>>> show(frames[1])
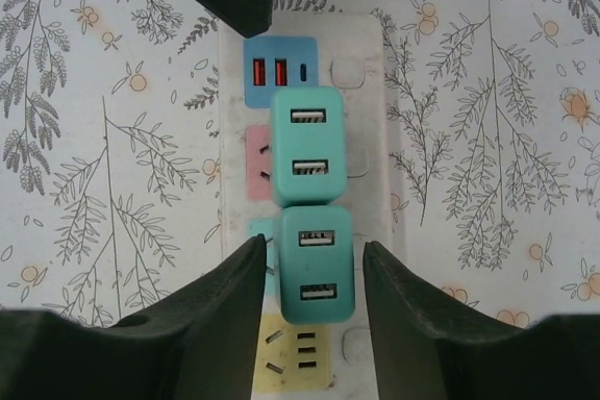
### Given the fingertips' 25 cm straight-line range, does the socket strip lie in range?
yep

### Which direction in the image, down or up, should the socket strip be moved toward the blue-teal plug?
down

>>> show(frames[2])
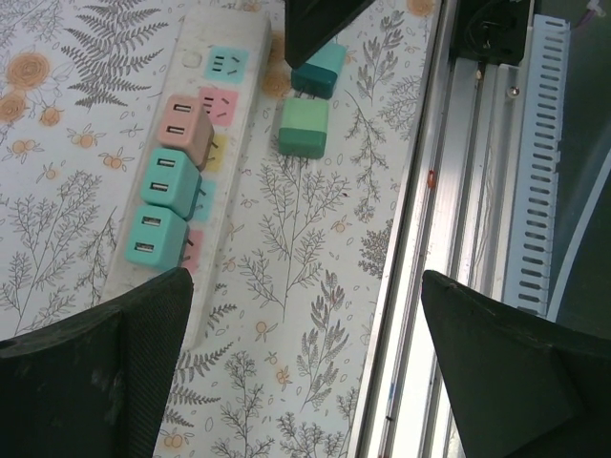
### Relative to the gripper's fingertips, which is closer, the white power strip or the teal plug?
teal plug

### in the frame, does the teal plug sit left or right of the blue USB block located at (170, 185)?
right

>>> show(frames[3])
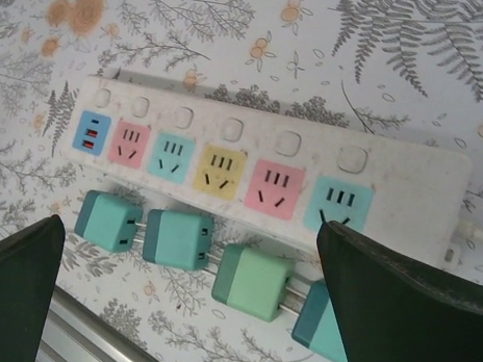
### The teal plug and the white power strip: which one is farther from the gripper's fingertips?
teal plug

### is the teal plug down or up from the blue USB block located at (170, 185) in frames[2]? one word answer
up

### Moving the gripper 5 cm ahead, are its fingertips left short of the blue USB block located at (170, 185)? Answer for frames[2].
yep

